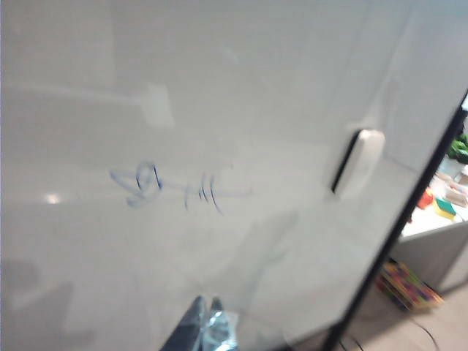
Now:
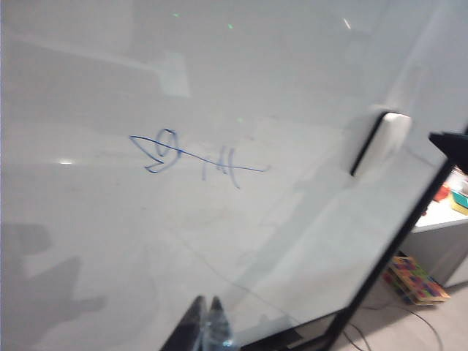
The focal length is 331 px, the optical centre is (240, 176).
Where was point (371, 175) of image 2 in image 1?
[352, 190]
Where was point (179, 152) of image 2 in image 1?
[160, 184]
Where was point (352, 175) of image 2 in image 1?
[333, 191]
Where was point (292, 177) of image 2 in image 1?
[274, 198]
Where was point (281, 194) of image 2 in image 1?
[264, 214]
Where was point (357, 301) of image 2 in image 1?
[351, 313]
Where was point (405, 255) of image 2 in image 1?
[397, 262]
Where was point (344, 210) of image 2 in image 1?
[329, 225]
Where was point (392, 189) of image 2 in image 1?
[374, 202]
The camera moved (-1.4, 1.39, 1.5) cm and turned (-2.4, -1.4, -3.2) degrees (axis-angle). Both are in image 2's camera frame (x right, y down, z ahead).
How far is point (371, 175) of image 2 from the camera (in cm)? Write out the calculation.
In image 1: (352, 190)
Lens distortion: small
With the camera's turn undone = (352, 190) rotated by (2.4, 1.4, 3.2) degrees = (360, 183)
Shift in x = 360 - 371 = -11 px
Pixels from centre = 360 - 240 = 120 px
Depth = (focal length * move right - pixels from centre * move ahead) / shift = (331 * (-1.4) - 120 * 1.5) / (-11) = (-463.4 - 180) / (-11) = -643.4 / (-11) = 58.5 cm
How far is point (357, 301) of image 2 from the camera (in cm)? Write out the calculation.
In image 1: (351, 313)
Lens distortion: small
With the camera's turn undone = (351, 313) rotated by (2.4, 1.4, 3.2) degrees = (351, 304)
Shift in x = 351 - 357 = -6 px, too small to triangulate
Depth by eye ~ 99.5 cm
